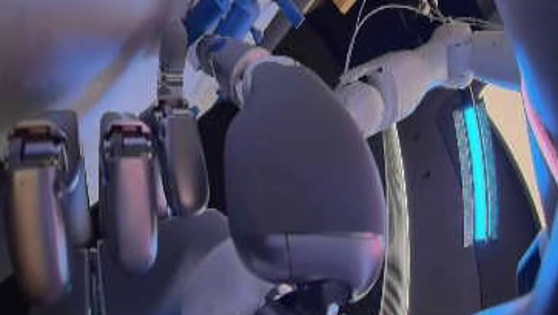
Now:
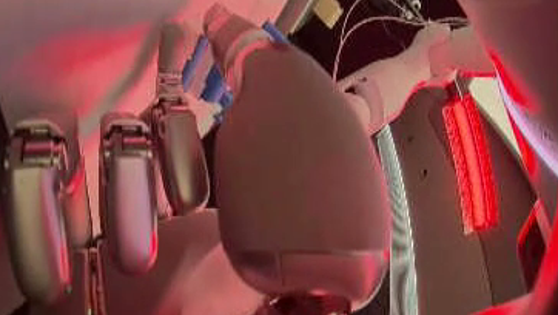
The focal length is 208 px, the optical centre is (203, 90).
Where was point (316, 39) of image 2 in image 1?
[329, 23]
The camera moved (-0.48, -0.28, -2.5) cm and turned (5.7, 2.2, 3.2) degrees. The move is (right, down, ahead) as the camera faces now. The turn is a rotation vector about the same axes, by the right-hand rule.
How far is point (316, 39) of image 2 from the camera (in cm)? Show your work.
In image 1: (329, 23)
Lens distortion: too large to triangulate
Depth ≈ 246.6 cm
